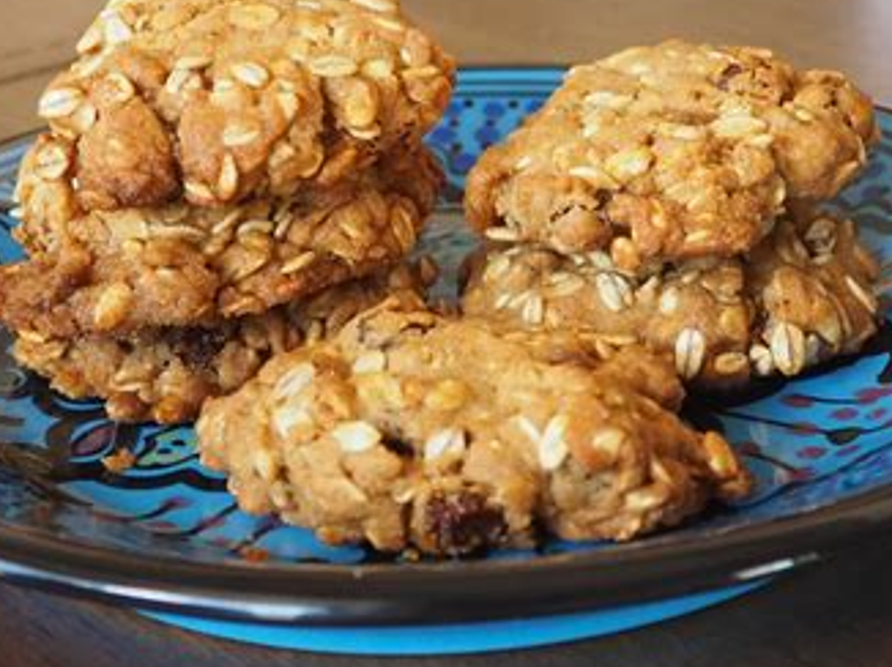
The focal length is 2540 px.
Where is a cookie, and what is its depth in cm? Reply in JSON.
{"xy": [461, 438], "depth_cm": 37.0}
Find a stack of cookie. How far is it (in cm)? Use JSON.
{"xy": [220, 184], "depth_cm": 40.5}
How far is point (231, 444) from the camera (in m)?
0.387
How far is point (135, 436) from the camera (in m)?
0.428
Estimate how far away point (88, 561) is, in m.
0.343
